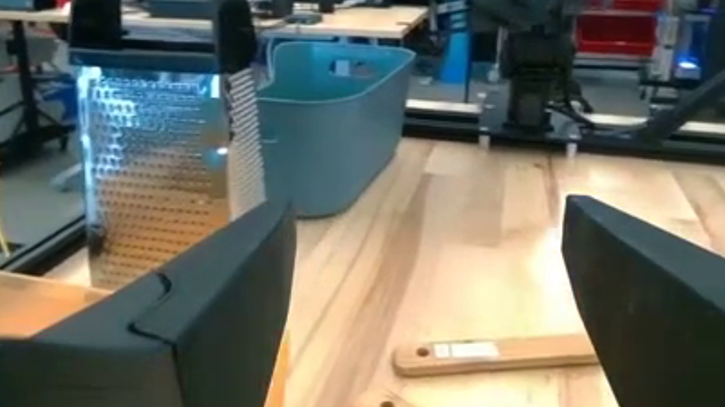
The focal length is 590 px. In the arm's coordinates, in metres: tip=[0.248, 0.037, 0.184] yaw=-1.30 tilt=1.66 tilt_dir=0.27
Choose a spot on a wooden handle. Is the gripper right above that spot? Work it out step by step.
Wooden handle: pixel (443, 357)
Spot straight below the gripper: below the image
Offset right in the image ≈ 0.038 m
Offset up in the image ≈ 0.211 m
Image right, in the arm's axes = (cos(yaw), sin(yaw)) = (cos(-1.30), sin(-1.30)) = (0.267, -0.964)
Image up, in the arm's axes = (-sin(yaw), cos(yaw)) = (0.964, 0.267)
Move = offset right × image right + offset up × image up = 0.038 × (0.267, -0.964) + 0.211 × (0.964, 0.267) = (0.214, 0.020) m
Target = tip + move = (0.248, 0.037) + (0.214, 0.020) = (0.462, 0.057) m
Distance to move = √(0.214² + 0.020²) = 0.215 m
Lined up (within 0.02 m)? 0.215 ≥ 0.02, so no
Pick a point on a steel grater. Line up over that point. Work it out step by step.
Steel grater: pixel (170, 138)
Spot straight below the gripper: below the image
Offset right in the image ≈ -0.142 m
Offset up in the image ≈ 0.258 m
Image right, in the arm's axes = (cos(yaw), sin(yaw)) = (cos(-1.30), sin(-1.30)) = (0.267, -0.964)
Image up, in the arm's axes = (-sin(yaw), cos(yaw)) = (0.964, 0.267)
Move = offset right × image right + offset up × image up = -0.142 × (0.267, -0.964) + 0.258 × (0.964, 0.267) = (0.211, 0.206) m
Target = tip + move = (0.248, 0.037) + (0.211, 0.206) = (0.459, 0.243) m
Distance to move = √(0.211² + 0.206²) = 0.295 m
Already lined up (within 0.02 m)? 0.295 ≥ 0.02, so no
